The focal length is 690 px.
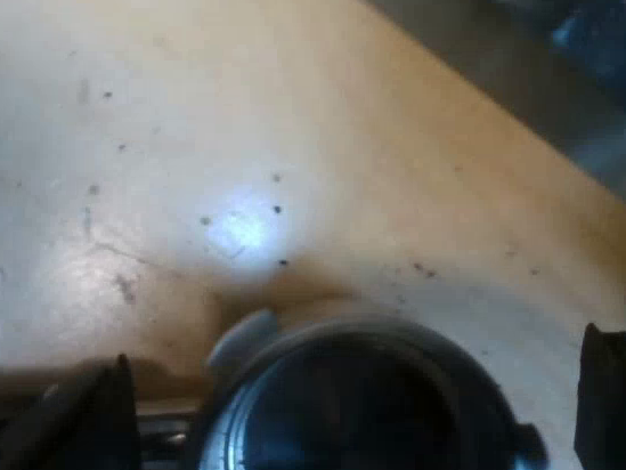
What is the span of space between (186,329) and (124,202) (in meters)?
0.030

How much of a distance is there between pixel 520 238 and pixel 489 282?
11 mm

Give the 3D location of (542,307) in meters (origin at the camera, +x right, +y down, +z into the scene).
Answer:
(0.050, 0.016, 0.151)

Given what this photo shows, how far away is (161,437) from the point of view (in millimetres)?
142

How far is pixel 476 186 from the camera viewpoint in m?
0.149

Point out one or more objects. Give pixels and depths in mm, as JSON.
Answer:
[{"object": "metal holder", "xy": [309, 455], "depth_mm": 122}]

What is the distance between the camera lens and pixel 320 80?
147mm

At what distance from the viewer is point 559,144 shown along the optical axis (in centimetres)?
14.6

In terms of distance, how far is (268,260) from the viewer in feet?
0.497

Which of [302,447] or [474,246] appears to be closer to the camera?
[302,447]

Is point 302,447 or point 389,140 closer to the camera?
point 302,447

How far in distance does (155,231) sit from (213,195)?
0.015 meters

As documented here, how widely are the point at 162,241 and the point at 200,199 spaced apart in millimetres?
12

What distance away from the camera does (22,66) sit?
0.148 metres

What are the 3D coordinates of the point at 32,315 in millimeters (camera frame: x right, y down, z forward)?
(-60, 17, 154)

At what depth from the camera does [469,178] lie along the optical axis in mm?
149

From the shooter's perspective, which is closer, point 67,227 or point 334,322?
point 334,322

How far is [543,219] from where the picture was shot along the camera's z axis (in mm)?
149
